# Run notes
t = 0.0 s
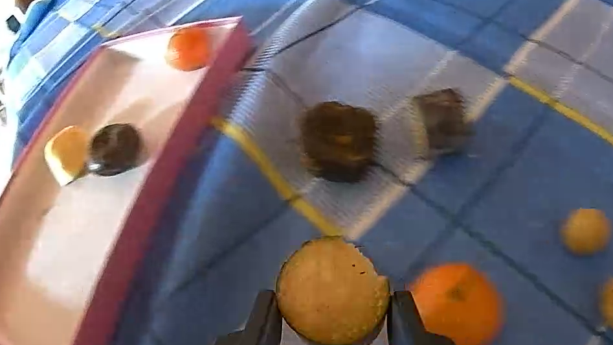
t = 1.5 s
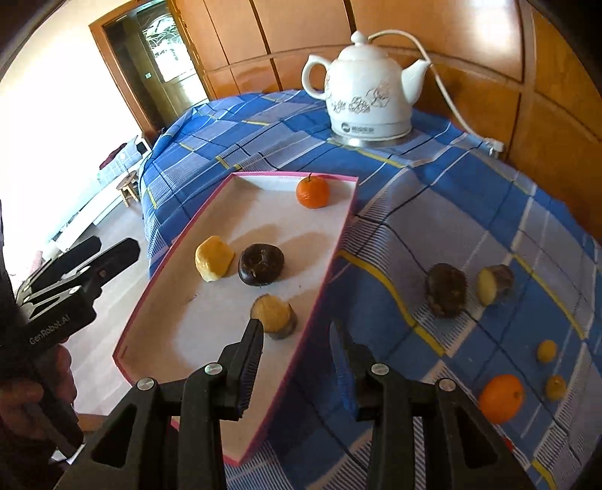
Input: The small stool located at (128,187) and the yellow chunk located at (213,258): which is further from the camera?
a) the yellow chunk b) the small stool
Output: b) the small stool
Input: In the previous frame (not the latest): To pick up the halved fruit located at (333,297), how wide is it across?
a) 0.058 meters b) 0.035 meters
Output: b) 0.035 meters
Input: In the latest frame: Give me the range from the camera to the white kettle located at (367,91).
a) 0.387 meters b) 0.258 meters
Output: b) 0.258 meters
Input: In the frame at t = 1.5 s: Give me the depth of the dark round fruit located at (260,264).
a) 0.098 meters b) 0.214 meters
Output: b) 0.214 meters
